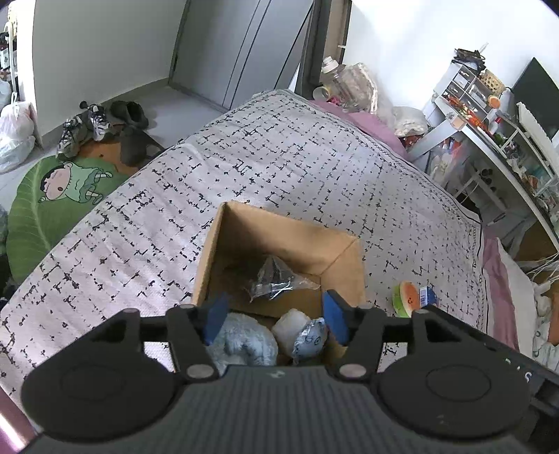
1. Camera-to-point at column 108, row 247 range? Tell me briefly.
I'd estimate 25.9 centimetres.
2. Kindly provide the distance between the point at column 444, row 192 and the point at column 108, row 247. Tell me briefly.
Approximately 83.1 centimetres.
3. Figure out whether the point at column 215, row 97 or the point at column 191, row 196 is nearer the camera. Use a full sentence.
It looks like the point at column 191, row 196 is nearer.
4. Looking at this photo, is the point at column 316, row 145 or the point at column 101, row 198 farther from where the picture was taken? Tell me briefly.
The point at column 101, row 198, it's more distant.
5. How far does the camera sit from the point at column 444, row 192? Tell me briefly.
The point at column 444, row 192 sits about 66.9 centimetres away.
6. What is the depth value of the point at column 135, row 298? Tell me briefly.
Depth: 24.8 centimetres.
